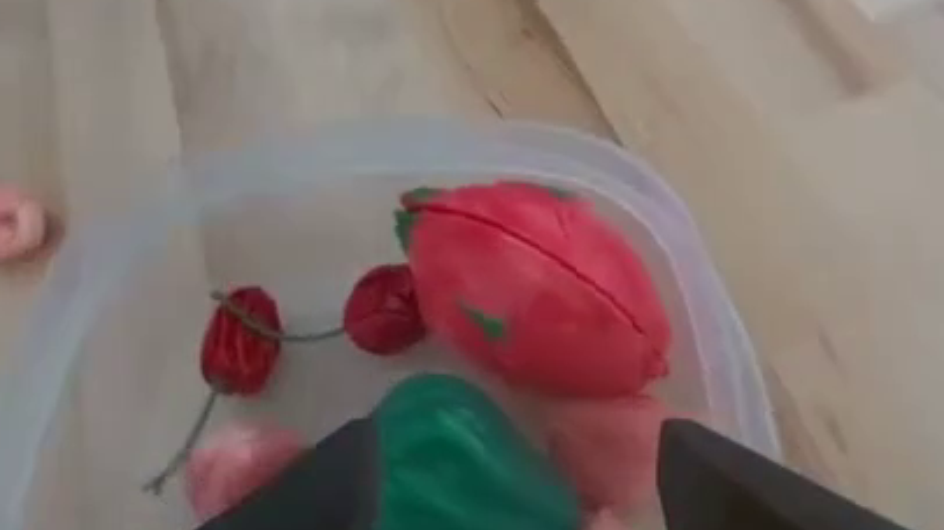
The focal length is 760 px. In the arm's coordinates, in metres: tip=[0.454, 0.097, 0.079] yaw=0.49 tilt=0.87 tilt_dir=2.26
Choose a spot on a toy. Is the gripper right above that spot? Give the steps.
Toy: pixel (540, 301)
Spot straight below the gripper: (568, 521)
Offset right in the image ~ -0.002 m
Offset up in the image ~ 0.043 m
Image right, in the arm's axes = (cos(yaw), sin(yaw)) = (cos(0.49), sin(0.49)) = (0.882, 0.471)
Image up, in the arm's axes = (-sin(yaw), cos(yaw)) = (-0.471, 0.882)
Move = offset right * image right + offset up * image up = -0.002 * (0.882, 0.471) + 0.043 * (-0.471, 0.882) = (-0.022, 0.037) m
New position = tip + move = (0.454, 0.097) + (-0.022, 0.037) = (0.432, 0.134) m
Distance to move = sqrt((-0.022)**2 + 0.037**2) = 0.043 m
Lined up (within 0.02 m)? 0.043 >= 0.02, so no
